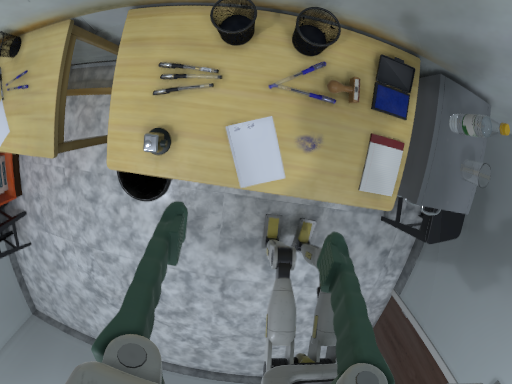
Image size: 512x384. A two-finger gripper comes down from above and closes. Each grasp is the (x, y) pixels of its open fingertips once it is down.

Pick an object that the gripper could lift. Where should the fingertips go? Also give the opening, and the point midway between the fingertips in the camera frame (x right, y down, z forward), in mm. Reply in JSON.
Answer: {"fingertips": [[145, 158], [164, 126]], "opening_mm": 88, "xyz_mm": [-233, -113, 502]}

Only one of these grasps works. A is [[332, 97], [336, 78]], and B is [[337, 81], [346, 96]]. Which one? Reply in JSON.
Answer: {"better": "A", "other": "finger_hits_object"}

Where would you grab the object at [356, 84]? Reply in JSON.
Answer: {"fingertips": [[341, 97], [342, 80]]}

